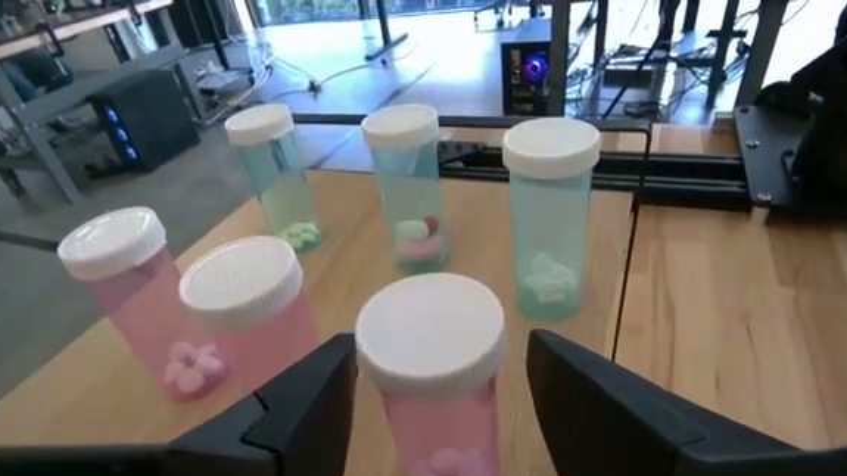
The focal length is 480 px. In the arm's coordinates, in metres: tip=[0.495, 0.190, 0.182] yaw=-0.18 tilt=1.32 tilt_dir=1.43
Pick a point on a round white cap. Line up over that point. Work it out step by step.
Round white cap: pixel (550, 145)
Where the gripper would land: (440, 353)
Error right in the image ≈ 0.037 m
Error up in the image ≈ 0.048 m
Image right, in the arm's axes = (cos(yaw), sin(yaw)) = (cos(-0.18), sin(-0.18)) = (0.984, -0.179)
Image up, in the arm's axes = (-sin(yaw), cos(yaw)) = (0.179, 0.984)
Move = error right × image right + error up × image up = 0.037 × (0.984, -0.179) + 0.048 × (0.179, 0.984) = (0.045, 0.041) m
Goal = tip + move = (0.495, 0.190) + (0.045, 0.041) = (0.540, 0.231) m
Distance to move = √(0.045² + 0.041²) = 0.061 m
Lined up before moving (within 0.02 m)? 0.061 ≥ 0.02, so no
